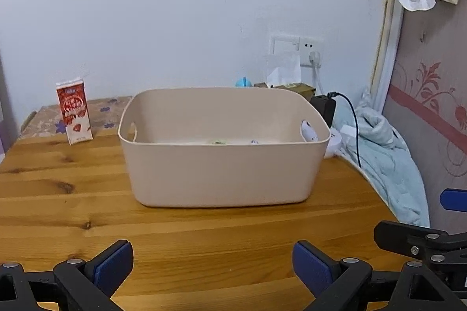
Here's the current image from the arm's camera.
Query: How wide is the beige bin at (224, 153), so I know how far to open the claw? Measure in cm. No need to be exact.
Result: 27 cm
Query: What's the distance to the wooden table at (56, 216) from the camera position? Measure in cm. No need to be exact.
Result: 41 cm
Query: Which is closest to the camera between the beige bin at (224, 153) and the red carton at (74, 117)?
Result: The beige bin
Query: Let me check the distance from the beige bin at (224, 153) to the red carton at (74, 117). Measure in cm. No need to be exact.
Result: 37 cm
